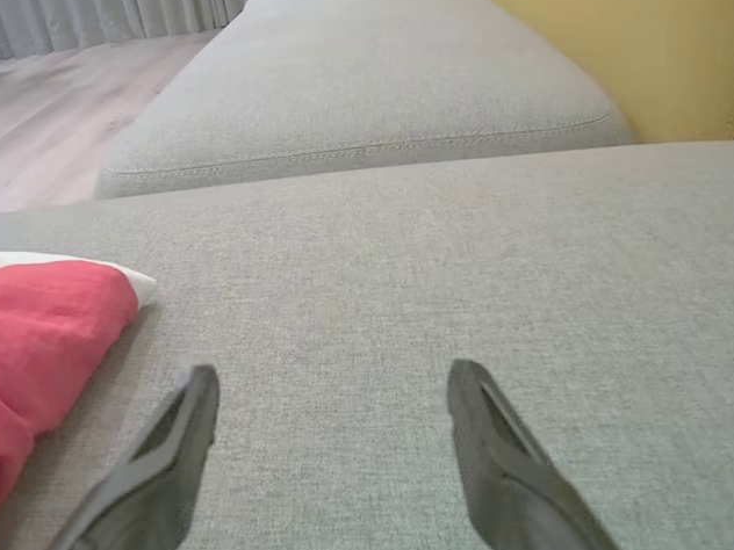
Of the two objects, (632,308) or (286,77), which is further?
(286,77)

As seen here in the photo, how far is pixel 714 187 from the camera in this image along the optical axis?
32.6 cm

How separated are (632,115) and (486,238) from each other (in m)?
0.455

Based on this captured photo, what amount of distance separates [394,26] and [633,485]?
79.0 centimetres

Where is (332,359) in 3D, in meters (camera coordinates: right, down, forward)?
(-0.013, 0.032, 0.211)

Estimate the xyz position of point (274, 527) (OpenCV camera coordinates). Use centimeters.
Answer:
(-2.6, 7.2, 15.5)

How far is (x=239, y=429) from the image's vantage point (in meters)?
0.184

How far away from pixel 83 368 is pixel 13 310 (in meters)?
0.031

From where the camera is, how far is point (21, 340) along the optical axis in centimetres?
17.4

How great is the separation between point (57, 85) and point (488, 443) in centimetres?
307.7

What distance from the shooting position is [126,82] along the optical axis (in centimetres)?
248.0

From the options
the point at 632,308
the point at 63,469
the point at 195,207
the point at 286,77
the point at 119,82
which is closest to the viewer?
the point at 63,469

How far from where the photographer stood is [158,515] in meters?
0.074

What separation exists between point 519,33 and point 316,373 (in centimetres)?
71.3

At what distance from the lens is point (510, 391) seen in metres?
0.193

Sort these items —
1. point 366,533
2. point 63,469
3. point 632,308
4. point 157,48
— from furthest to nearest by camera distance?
1. point 157,48
2. point 632,308
3. point 63,469
4. point 366,533

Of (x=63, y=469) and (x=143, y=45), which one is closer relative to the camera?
(x=63, y=469)

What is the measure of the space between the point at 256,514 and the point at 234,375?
60 millimetres

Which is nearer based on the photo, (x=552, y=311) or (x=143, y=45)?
(x=552, y=311)

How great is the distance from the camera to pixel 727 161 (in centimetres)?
36.1

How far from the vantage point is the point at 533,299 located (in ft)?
0.773

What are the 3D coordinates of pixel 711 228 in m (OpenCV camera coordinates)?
(0.161, -0.021, 0.282)

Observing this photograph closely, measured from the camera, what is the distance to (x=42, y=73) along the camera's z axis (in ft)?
9.648
